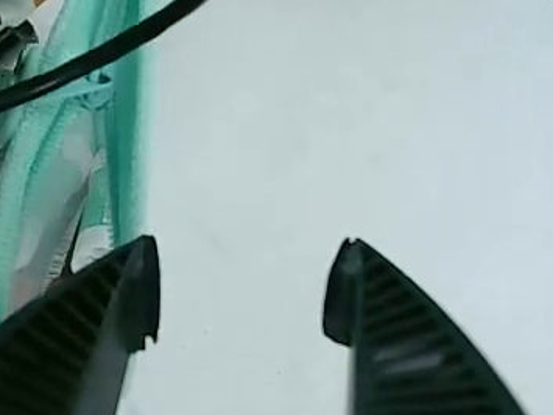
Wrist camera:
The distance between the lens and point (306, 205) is 15.5 inches.
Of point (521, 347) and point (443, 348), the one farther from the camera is point (521, 347).
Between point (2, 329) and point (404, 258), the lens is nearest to point (2, 329).
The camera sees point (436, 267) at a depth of 16.1 inches.
